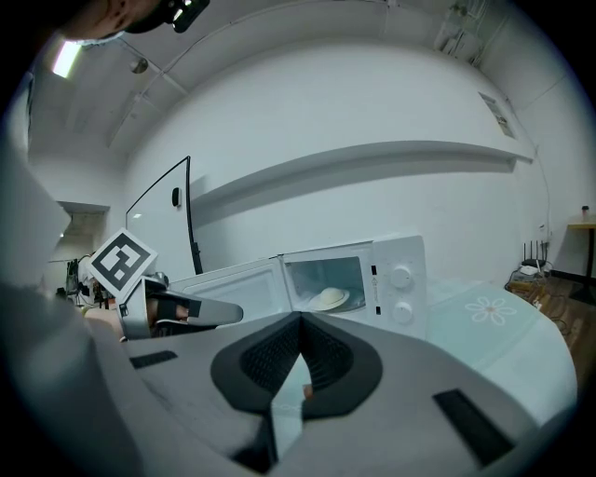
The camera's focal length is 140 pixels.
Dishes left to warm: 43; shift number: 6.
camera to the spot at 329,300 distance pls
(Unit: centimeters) around 45.1 centimeters
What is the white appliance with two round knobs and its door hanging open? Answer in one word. Microwave
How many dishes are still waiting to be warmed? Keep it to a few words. 43 dishes
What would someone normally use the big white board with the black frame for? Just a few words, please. Writing and drawing on
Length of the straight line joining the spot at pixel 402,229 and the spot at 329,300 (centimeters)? around 67.9 centimeters
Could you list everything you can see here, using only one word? Microwave
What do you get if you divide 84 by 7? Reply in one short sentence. 84 divided by 7 is 12.
